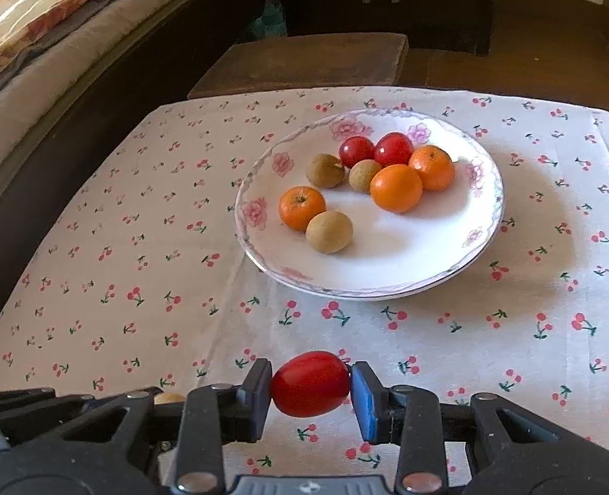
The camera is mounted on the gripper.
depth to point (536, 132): 11.7 in
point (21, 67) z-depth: 13.5 in
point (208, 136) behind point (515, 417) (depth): 13.2 in
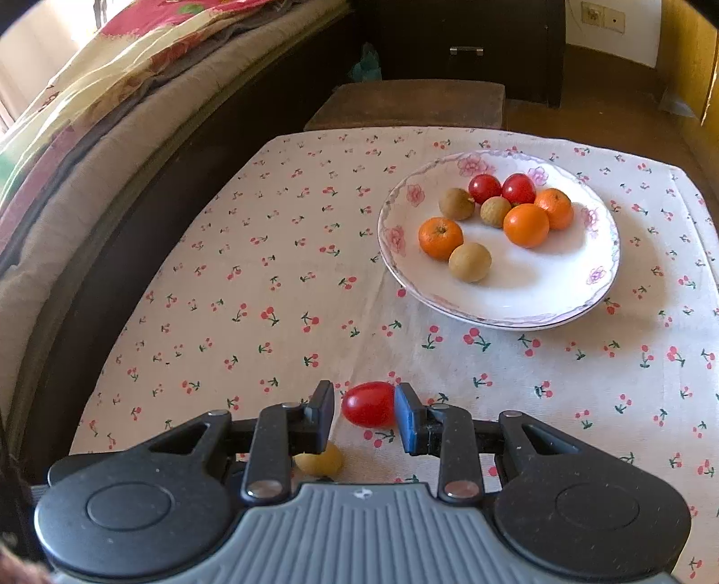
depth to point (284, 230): 12.5 in
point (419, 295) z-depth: 8.1 in
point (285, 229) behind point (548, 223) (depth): 4.0 in
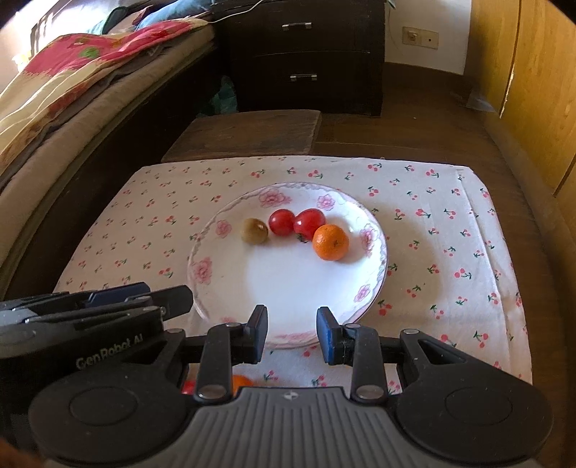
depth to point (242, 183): 14.3 in
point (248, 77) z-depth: 32.1 in
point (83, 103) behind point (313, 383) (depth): 5.3 in
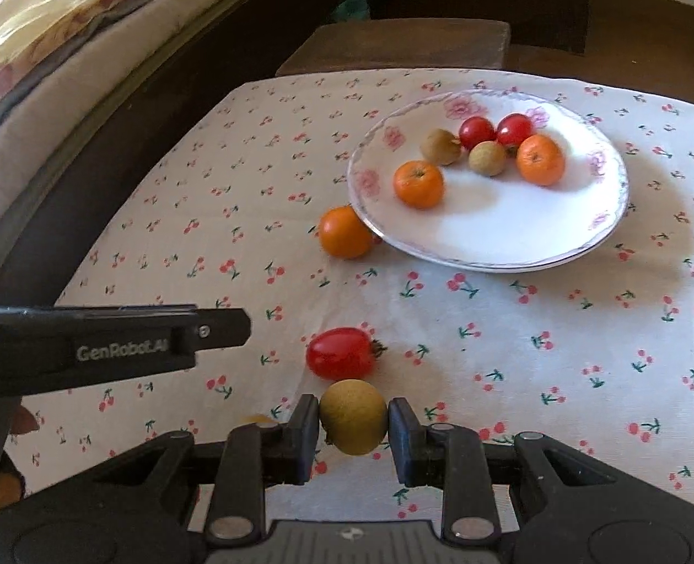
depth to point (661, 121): 10.8 in
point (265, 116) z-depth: 16.3 in
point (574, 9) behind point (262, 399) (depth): 18.2 in
